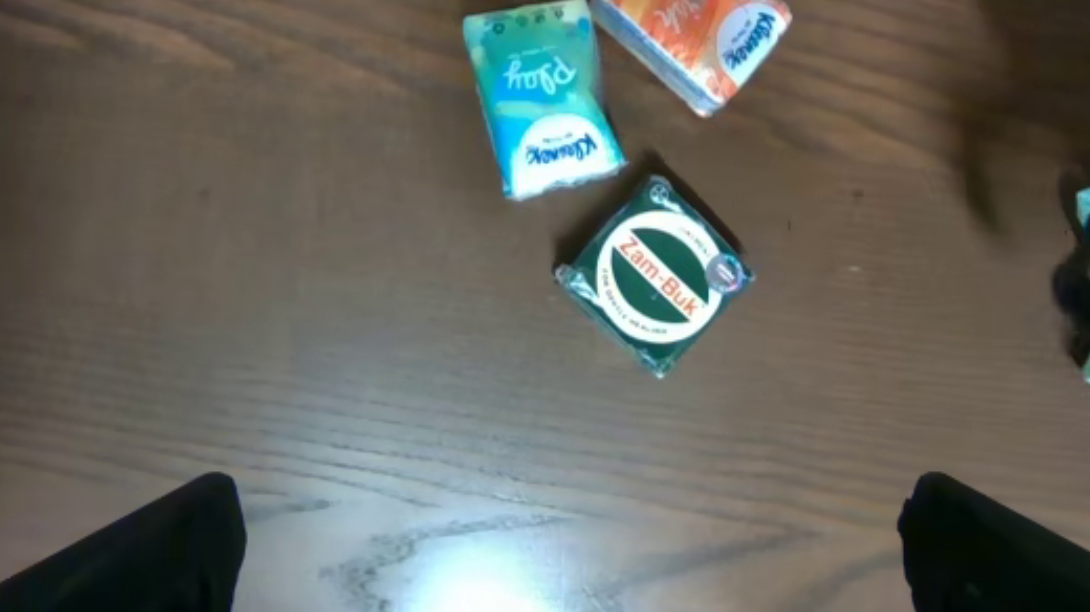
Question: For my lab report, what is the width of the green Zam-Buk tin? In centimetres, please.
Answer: 6.2 cm

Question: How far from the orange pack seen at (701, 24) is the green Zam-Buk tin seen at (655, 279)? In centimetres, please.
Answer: 10.9 cm

